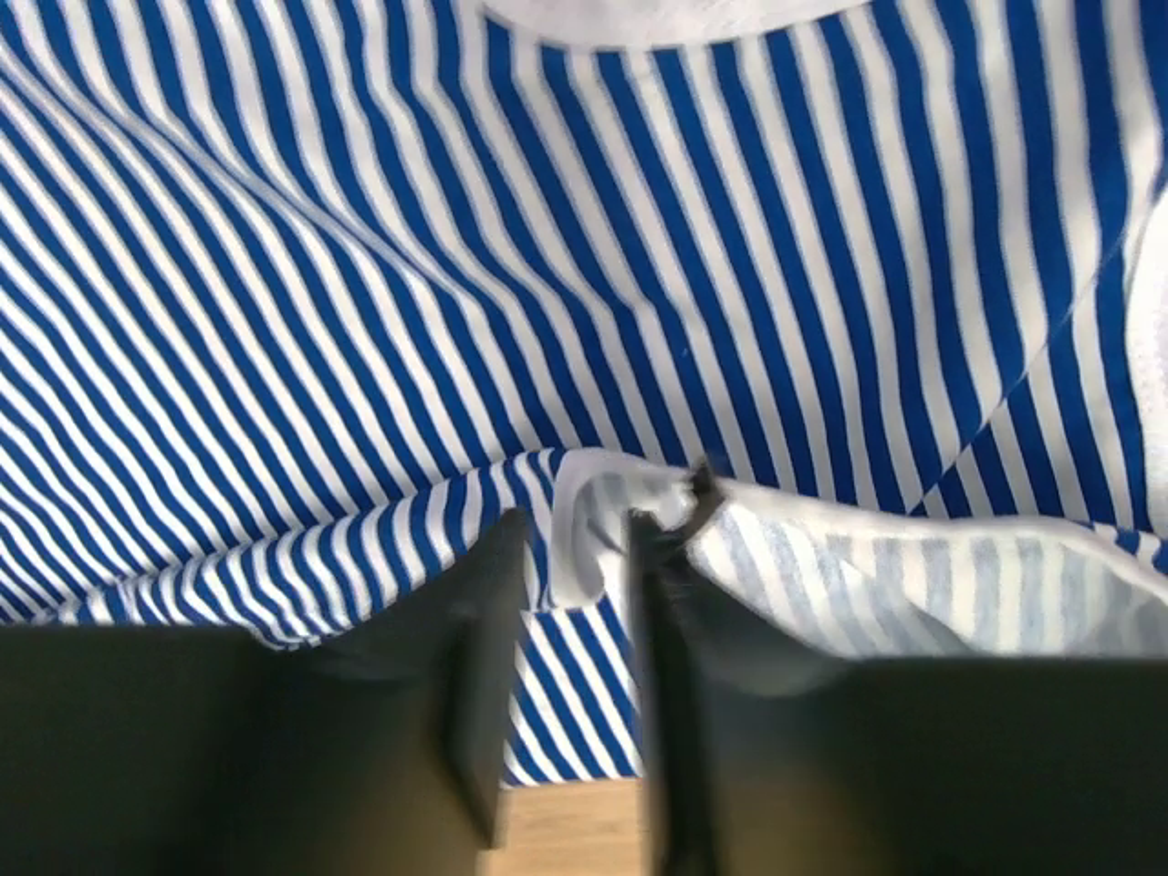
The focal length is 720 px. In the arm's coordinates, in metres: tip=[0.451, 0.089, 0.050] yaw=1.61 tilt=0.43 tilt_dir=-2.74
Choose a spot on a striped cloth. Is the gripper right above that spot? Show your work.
Striped cloth: at (351, 260)
Spot straight below the gripper: (584, 488)
Gap right in the image: about -0.057 m
Gap up in the image: about 0.045 m
Image right, in the arm's axes = (cos(yaw), sin(yaw)) = (cos(1.61), sin(1.61)) = (-0.039, 0.999)
Image up, in the arm's axes = (-sin(yaw), cos(yaw)) = (-0.999, -0.039)
Move = gap right * image right + gap up * image up = -0.057 * (-0.039, 0.999) + 0.045 * (-0.999, -0.039) = (-0.043, -0.059) m
Target = tip + move = (0.451, 0.089) + (-0.043, -0.059) = (0.408, 0.030) m
Distance to move = sqrt((-0.043)^2 + (-0.059)^2) = 0.073 m
Lined up (within 0.02 m)? 0.073 >= 0.02, so no
